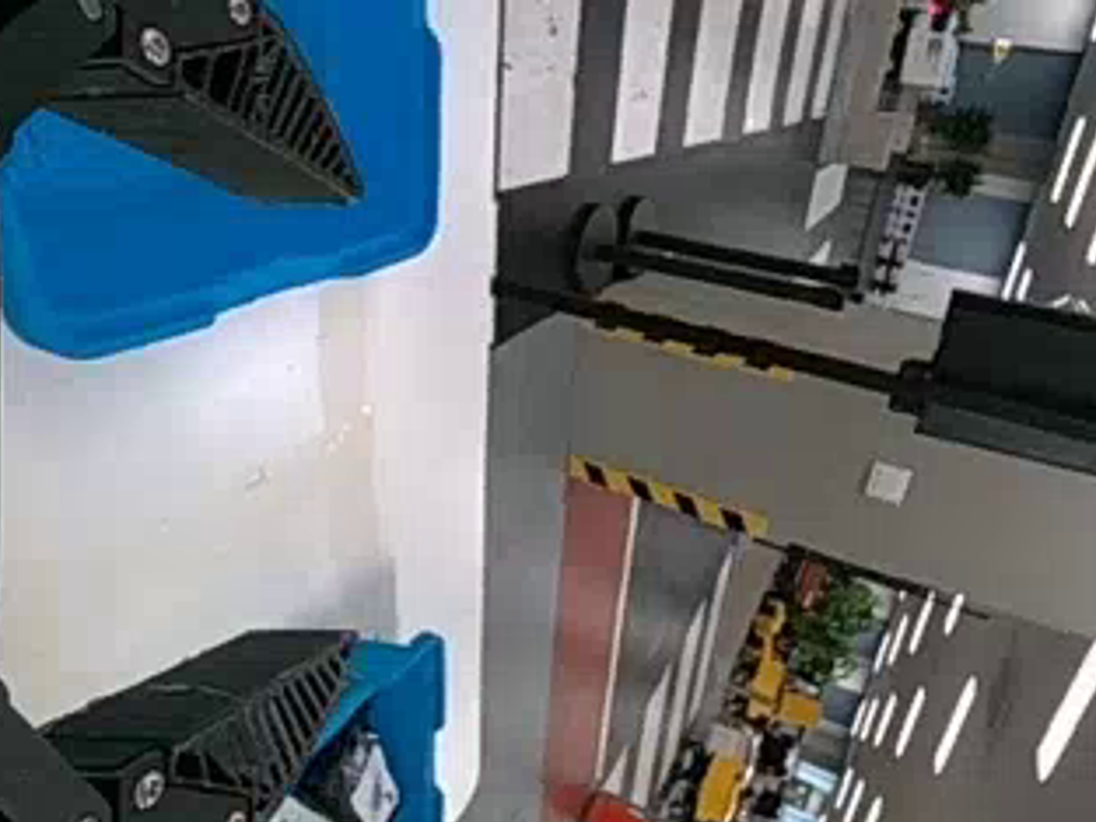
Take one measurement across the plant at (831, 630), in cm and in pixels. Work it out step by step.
Physical span ≈ 77.6 cm
Opposite edges: (801, 618), (853, 640)
Span in pixels = √((853 - 801)² + (640 - 618)²) = 56 px
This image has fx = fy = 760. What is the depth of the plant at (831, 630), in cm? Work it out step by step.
Distance from the camera = focal length · physical span / span in pixels = 760 · 77.6 / 56 = 1053.1 cm
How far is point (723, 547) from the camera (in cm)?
713.9
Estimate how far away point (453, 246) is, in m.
0.601
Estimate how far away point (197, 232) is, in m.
0.357
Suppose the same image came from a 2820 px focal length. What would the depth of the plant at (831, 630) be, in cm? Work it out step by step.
Distance from the camera = focal length · physical span / span in pixels = 2820 · 77.6 / 56 = 3907.7 cm
